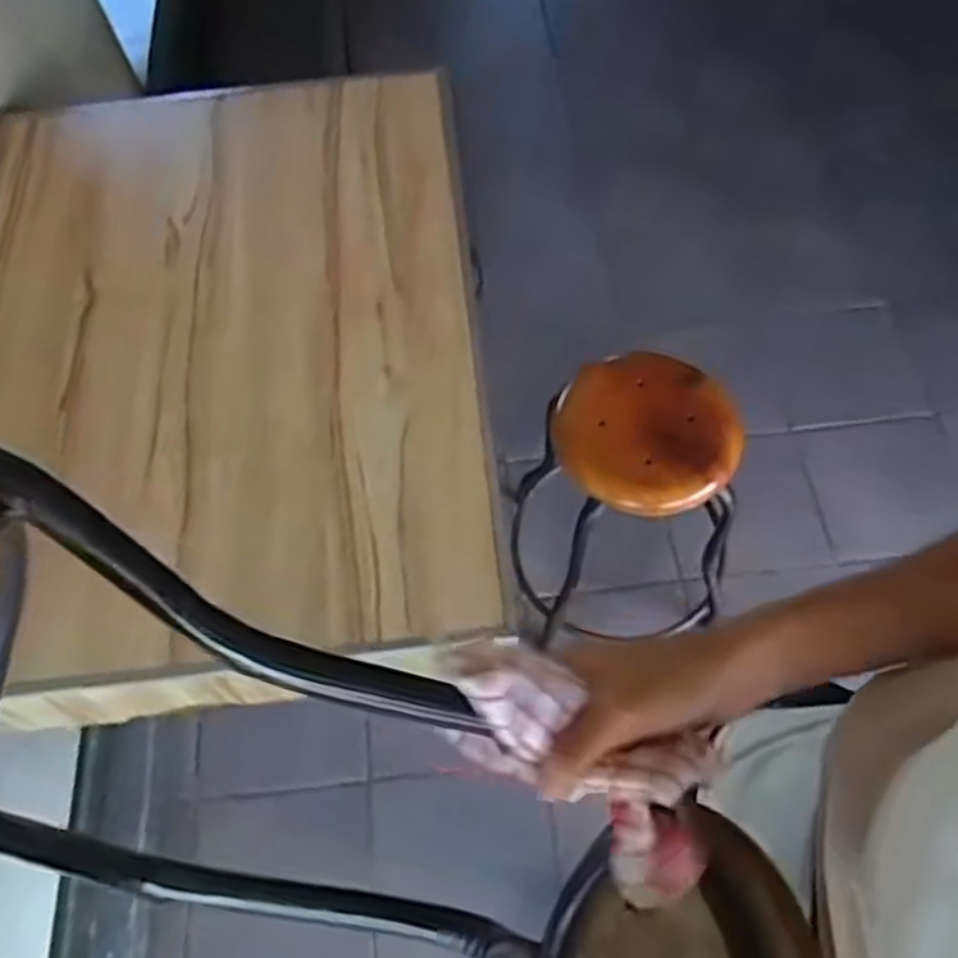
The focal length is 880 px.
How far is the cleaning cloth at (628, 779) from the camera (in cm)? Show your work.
Endpoints: (447, 648), (702, 874)
True size ≈ 16.7 cm
Apparent size = √((702 − 447)² + (874 − 648)²) = 341 px
Distance from the camera = focal length × true size / apparent size = 880 × 16.7 / 341 = 43.1 cm
